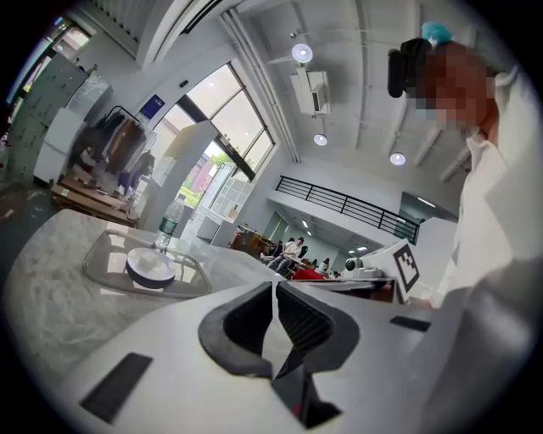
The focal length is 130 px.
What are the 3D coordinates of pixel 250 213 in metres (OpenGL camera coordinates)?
(-0.913, 0.185, -5.066)

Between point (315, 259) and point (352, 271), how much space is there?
7.621m

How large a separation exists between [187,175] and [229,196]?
75.18 inches

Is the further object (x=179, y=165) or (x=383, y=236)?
(x=383, y=236)

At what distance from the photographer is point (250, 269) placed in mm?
781

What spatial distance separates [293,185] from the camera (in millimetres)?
5631

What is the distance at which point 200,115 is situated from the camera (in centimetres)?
243.3

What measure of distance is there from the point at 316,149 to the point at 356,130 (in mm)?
2146

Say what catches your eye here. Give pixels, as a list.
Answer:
- plate [150, 267]

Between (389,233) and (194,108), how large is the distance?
697.2 cm

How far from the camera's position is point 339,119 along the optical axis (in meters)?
3.833

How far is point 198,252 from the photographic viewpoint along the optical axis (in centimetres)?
58.5

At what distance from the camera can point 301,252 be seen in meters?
3.882

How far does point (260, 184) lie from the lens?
493.0 cm

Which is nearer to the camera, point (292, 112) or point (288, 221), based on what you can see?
point (292, 112)

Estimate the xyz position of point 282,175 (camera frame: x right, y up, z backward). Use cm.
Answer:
(45.5, 201.1, -591.7)

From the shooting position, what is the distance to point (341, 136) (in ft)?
14.773

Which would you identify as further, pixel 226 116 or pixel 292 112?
pixel 292 112
